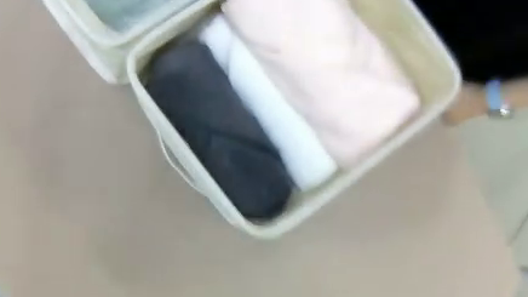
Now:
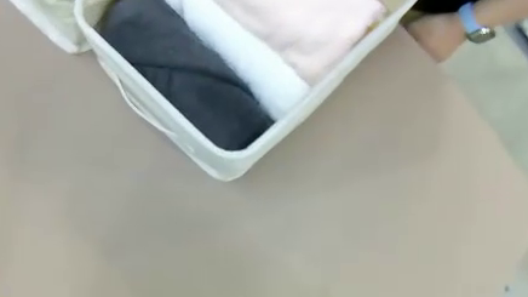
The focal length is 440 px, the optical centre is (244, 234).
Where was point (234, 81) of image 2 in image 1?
[267, 148]
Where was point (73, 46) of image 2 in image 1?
[113, 78]
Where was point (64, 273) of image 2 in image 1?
[82, 293]
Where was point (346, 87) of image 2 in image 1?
hidden
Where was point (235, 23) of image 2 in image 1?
[278, 95]
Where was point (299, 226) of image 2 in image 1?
[302, 277]
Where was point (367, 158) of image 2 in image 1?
[373, 223]
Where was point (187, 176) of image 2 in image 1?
[208, 220]
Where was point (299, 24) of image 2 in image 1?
[340, 113]
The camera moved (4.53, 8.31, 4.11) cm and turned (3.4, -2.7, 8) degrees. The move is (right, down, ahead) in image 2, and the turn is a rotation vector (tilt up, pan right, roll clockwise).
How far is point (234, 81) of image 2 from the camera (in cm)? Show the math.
Same point in image 1: (267, 148)
Lens distortion: too large to triangulate
Depth by eye ≈ 41.1 cm
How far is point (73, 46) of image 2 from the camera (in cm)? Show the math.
Same point in image 1: (113, 78)
Lens distortion: too large to triangulate
Depth by eye ≈ 45.1 cm
